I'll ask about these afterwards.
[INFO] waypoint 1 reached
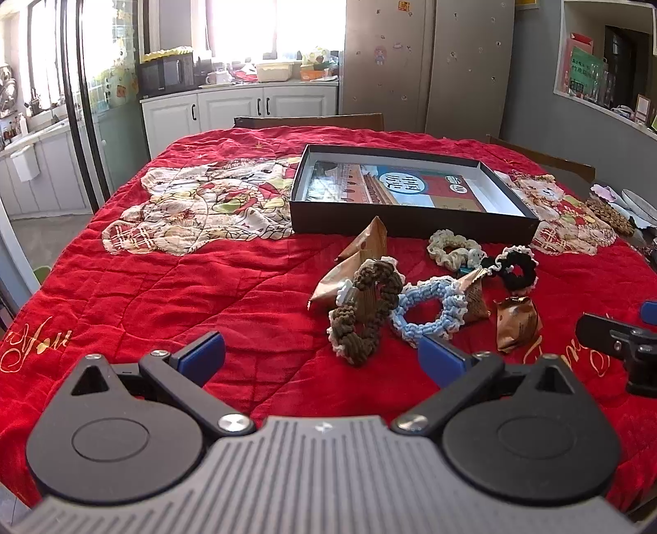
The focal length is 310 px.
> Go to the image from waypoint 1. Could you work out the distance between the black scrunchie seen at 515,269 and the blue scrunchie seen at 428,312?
126mm.
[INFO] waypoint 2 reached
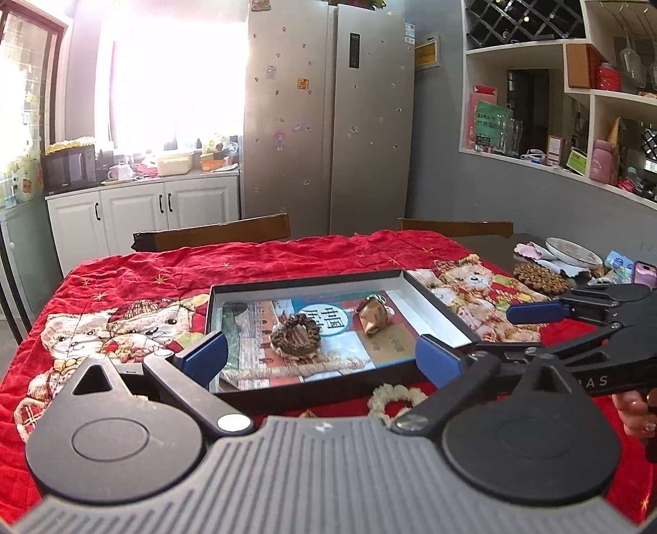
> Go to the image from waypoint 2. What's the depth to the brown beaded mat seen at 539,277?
597mm.
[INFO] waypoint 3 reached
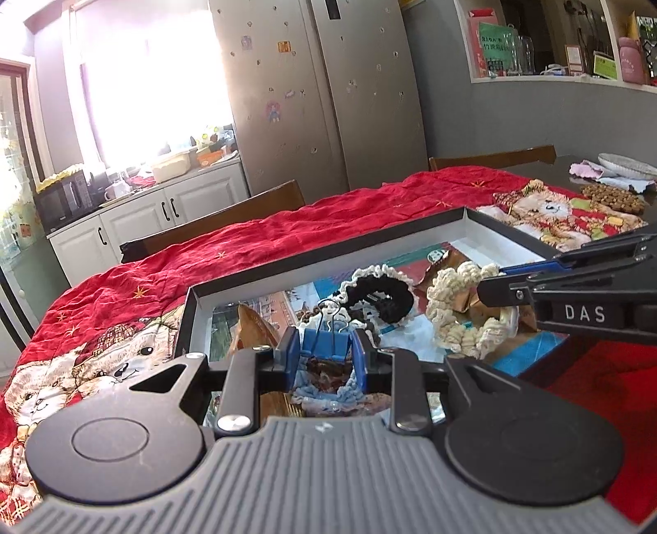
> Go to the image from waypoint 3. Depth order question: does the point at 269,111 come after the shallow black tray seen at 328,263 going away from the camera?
Yes.
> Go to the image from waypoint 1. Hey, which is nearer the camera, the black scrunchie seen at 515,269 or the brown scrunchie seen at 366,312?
The brown scrunchie.
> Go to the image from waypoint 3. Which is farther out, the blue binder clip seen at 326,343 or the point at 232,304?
The point at 232,304.
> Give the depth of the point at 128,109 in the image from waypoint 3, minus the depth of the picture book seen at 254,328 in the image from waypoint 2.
1195mm.
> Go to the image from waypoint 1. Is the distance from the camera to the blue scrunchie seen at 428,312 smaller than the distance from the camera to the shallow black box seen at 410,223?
Yes.
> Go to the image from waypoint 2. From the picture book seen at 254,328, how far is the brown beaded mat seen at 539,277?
639mm.
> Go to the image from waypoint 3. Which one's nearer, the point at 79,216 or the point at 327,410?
The point at 327,410.
